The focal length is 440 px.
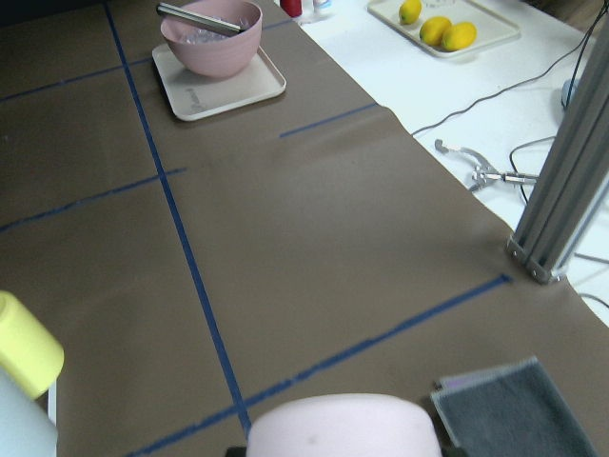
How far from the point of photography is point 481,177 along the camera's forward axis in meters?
0.78

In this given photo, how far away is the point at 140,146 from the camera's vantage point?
76.4cm

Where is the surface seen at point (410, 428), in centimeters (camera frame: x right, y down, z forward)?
(2.9, 5.6, 12.3)

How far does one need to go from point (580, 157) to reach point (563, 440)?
0.860 ft

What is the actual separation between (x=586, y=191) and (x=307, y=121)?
467 millimetres

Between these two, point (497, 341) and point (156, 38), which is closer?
point (497, 341)

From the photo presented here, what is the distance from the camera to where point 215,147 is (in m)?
0.75

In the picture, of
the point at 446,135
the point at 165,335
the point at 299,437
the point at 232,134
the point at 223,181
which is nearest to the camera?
the point at 299,437

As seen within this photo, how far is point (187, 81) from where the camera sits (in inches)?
35.05

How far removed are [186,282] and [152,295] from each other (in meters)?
0.04

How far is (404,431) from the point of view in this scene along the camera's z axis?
0.395 ft

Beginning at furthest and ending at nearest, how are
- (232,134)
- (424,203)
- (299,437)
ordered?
(232,134)
(424,203)
(299,437)

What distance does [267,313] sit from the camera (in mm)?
526

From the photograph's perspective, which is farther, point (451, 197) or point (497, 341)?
point (451, 197)

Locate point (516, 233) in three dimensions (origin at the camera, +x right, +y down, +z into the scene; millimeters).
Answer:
(257, 8, 537)

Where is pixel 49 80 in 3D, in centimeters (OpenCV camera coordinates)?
(-54.8, -31.4, 94.0)

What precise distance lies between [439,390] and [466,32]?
914mm

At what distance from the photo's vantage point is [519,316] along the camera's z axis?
50.0 cm

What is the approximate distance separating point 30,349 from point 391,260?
0.40 metres

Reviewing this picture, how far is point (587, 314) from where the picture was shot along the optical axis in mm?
494

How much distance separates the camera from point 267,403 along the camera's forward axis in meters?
0.46

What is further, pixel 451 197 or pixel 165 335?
pixel 451 197

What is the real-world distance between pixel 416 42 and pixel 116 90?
738 mm
